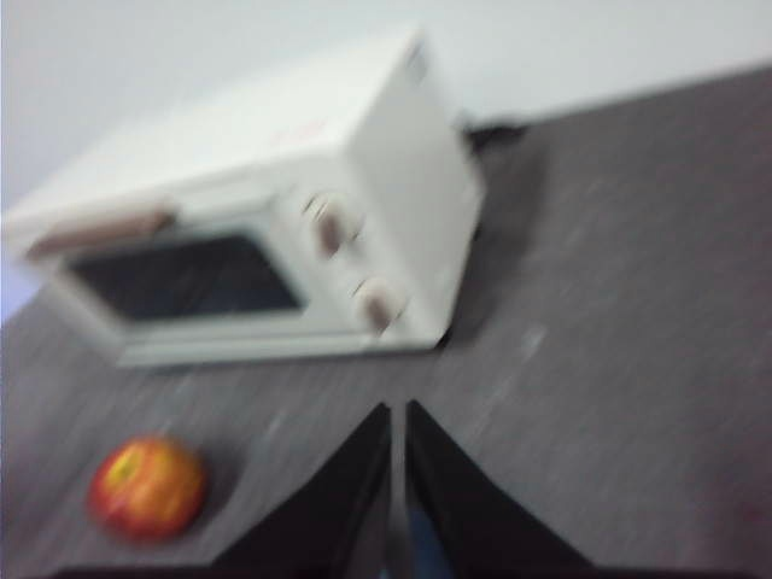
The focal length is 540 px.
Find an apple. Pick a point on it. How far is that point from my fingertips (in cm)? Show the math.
Where the fingertips would meet: pixel (400, 418), depth: about 12.3 cm
Apple: pixel (147, 485), depth: about 36.9 cm
Ahead = object depth - fingertip depth = 36.9 - 12.3 = 24.6 cm
Right of the fingertips: about -16.8 cm
Down from the fingertips: about 10.4 cm
Straight-line distance = sqrt(ahead^2 + right^2 + down^2) = sqrt(24.6^2 + (-16.8)^2 + 10.4^2) = 31.6 cm
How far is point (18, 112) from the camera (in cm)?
86.7
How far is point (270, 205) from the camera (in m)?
0.351
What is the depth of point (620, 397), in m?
0.349
